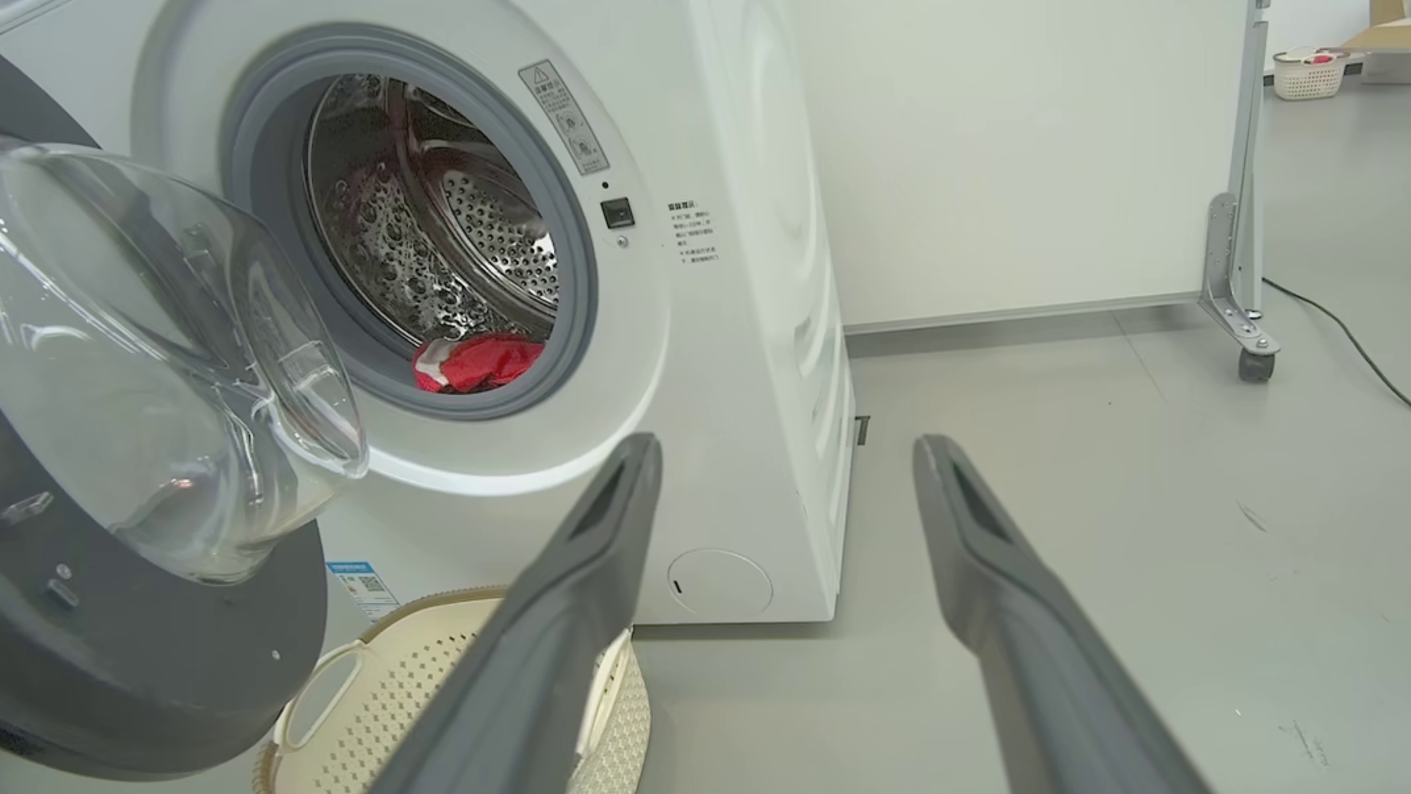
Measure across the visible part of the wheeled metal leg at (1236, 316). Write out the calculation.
Physical size ≈ 24.1 cm
Opposite edges: (1208, 218), (1256, 381)
Apparent size = √((1256 - 1208)² + (381 - 218)²) = 170 px
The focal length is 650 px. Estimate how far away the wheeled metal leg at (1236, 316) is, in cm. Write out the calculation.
Depth = focal length × physical size / apparent size = 650 × 24.1 / 170 = 92.1 cm
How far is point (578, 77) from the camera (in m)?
0.406
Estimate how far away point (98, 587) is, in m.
0.253
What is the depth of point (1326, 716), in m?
0.482
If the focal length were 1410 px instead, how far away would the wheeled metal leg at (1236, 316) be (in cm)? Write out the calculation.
Depth = focal length × physical size / apparent size = 1410 × 24.1 / 170 = 199.9 cm
